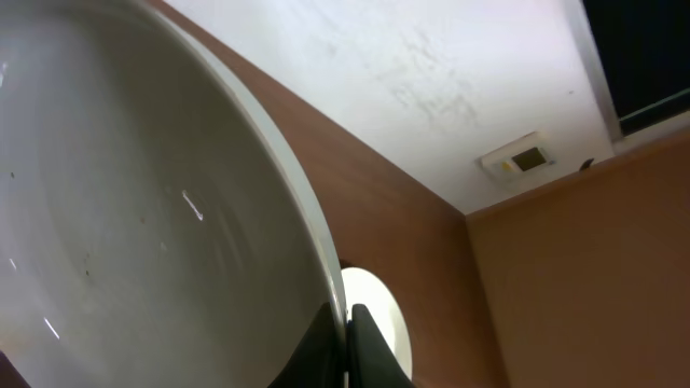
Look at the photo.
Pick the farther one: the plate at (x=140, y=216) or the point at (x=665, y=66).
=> The point at (x=665, y=66) is the farther one.
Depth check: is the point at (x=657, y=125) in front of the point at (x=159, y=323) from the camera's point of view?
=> no
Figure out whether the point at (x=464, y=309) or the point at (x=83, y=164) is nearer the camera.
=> The point at (x=83, y=164), it seems.
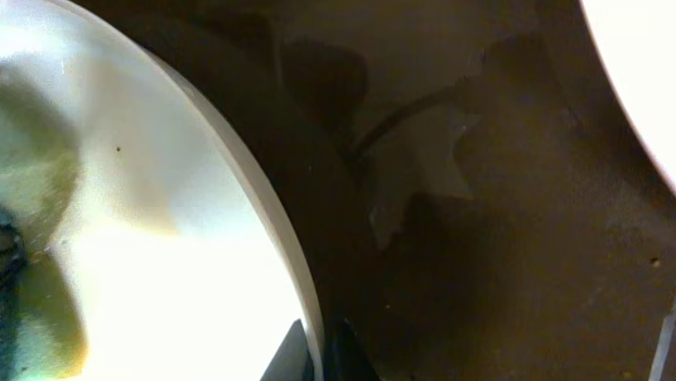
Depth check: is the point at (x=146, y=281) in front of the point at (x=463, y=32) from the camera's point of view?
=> no
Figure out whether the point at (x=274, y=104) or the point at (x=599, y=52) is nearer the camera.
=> The point at (x=599, y=52), it seems.
